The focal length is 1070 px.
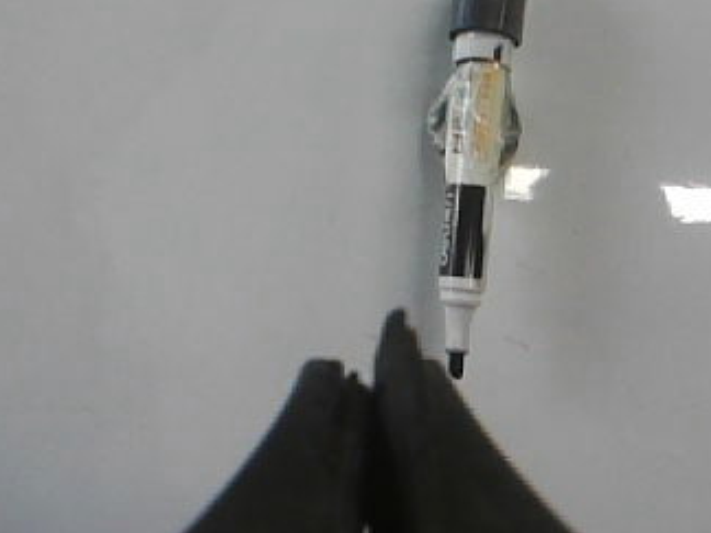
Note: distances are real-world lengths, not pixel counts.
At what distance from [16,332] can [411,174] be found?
0.141 meters

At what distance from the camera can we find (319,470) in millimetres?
99

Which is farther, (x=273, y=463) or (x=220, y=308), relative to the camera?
(x=220, y=308)

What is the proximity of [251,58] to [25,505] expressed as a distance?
6.50 inches

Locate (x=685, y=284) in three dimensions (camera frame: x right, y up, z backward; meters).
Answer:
(0.108, -0.006, -0.353)

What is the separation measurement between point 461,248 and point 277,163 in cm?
7.3

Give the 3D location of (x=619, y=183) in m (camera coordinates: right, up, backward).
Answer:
(0.088, 0.028, -0.354)

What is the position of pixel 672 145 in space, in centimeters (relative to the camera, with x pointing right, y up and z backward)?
(10.5, 4.0, -35.4)

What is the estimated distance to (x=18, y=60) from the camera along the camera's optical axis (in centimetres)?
36.4

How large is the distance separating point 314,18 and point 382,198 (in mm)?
66

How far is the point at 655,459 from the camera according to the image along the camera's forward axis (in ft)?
1.157

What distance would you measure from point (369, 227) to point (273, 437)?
253 mm

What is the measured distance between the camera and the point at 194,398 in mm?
360

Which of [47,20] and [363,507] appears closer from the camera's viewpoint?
[363,507]

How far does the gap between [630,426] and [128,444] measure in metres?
0.164

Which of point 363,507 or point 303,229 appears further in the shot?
point 303,229

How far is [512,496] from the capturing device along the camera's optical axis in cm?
9.4

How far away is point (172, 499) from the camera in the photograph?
0.360m

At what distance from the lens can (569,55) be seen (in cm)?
35.6

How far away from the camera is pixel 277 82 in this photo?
36.1cm

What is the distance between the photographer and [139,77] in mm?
363
